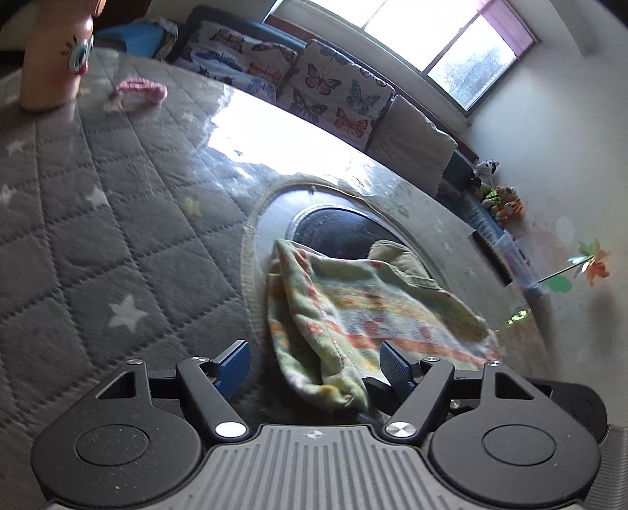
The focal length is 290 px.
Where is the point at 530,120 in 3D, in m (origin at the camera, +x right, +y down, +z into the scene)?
(1.810, -1.312, 1.698)

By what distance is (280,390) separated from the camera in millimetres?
168

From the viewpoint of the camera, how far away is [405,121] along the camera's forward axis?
159.7cm

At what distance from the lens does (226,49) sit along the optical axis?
1141 mm

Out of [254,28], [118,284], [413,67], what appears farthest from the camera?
[413,67]

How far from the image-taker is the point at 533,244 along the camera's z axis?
158.4cm

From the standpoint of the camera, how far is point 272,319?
0.188m

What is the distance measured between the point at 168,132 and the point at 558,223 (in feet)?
6.995

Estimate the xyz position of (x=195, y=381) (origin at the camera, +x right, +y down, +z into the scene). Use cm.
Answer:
(-3.8, 3.3, 8.2)

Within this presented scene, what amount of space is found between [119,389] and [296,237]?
21.0cm

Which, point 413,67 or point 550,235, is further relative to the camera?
point 413,67

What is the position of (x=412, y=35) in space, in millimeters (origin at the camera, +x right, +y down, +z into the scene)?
(852, -2126, 1812)

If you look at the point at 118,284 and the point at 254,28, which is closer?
the point at 118,284

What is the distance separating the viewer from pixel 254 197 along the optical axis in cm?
26.3

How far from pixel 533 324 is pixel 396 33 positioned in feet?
8.374

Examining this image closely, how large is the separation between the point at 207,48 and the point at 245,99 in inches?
47.96

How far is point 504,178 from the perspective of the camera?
1.902 meters

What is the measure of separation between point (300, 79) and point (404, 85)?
1281mm

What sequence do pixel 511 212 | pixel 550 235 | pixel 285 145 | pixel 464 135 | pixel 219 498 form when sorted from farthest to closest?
pixel 464 135, pixel 511 212, pixel 550 235, pixel 285 145, pixel 219 498

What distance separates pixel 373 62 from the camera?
76.05 inches

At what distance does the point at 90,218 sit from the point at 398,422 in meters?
0.212

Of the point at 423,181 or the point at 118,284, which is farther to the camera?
the point at 423,181

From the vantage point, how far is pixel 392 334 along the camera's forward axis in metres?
0.226
